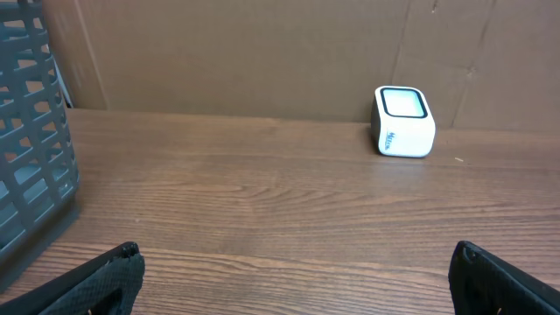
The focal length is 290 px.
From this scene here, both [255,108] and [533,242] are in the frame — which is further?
[255,108]

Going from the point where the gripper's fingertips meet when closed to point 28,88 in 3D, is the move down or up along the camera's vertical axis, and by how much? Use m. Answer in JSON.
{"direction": "up", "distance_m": 0.098}

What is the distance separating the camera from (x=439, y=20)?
51.0 centimetres

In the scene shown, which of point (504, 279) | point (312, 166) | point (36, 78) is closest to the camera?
point (504, 279)

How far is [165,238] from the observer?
0.322 metres

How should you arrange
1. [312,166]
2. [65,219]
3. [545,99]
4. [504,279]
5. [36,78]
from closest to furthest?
[504,279] → [36,78] → [65,219] → [312,166] → [545,99]

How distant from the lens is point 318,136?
21.62 inches

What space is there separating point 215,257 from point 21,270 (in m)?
0.188

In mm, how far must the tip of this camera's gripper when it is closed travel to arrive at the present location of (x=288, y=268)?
212

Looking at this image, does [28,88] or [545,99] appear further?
[545,99]

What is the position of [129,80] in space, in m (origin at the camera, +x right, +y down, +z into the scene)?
(-0.352, -0.181, 0.652)

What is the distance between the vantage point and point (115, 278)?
77mm

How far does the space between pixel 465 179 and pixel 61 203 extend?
1.773ft

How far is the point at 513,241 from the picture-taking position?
0.329 metres

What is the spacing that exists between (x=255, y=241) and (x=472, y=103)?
0.538 meters

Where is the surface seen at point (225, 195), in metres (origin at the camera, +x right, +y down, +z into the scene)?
(-0.077, 0.051, 0.392)

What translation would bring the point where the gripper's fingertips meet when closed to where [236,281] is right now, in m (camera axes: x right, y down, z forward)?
(-0.043, 0.087, 0.182)

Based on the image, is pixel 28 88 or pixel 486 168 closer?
pixel 28 88

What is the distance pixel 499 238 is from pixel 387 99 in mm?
274

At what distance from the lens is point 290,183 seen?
1.375 feet

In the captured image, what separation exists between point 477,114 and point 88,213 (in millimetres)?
714

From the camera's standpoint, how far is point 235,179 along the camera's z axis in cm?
42.3

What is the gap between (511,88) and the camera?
559 mm

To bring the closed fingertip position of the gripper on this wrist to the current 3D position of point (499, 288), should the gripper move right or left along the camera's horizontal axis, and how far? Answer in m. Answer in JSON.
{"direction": "right", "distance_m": 0.054}

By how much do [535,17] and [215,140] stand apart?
1.993ft

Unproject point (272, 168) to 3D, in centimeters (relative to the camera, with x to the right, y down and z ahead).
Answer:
(-1.4, 1.6, 45.3)

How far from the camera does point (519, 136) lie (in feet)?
1.888
